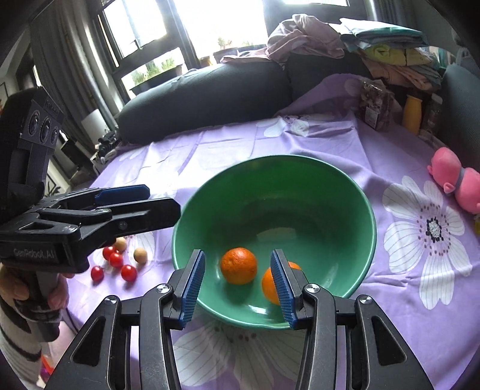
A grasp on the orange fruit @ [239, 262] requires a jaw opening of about 4.1 cm.
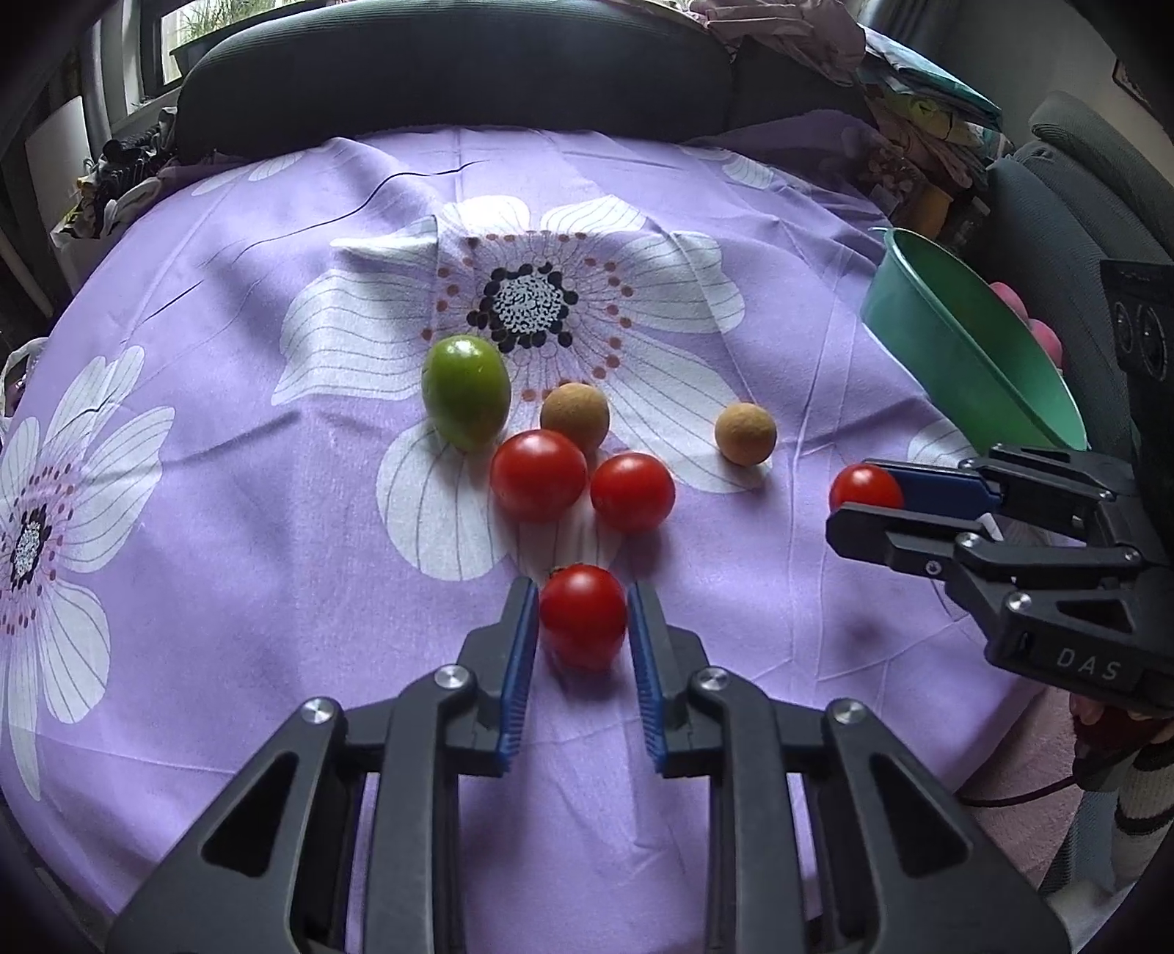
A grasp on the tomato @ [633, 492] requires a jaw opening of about 2.8 cm.
